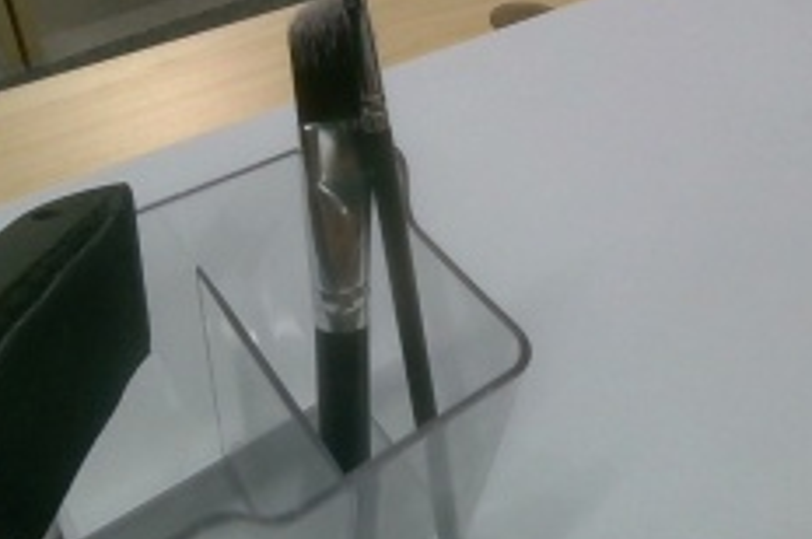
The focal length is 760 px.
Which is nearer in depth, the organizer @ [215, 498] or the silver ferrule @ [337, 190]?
the silver ferrule
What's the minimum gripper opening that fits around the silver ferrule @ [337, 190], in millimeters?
12 mm
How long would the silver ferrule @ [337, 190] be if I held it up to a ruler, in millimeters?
43 mm
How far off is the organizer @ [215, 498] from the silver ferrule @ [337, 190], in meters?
0.100 m
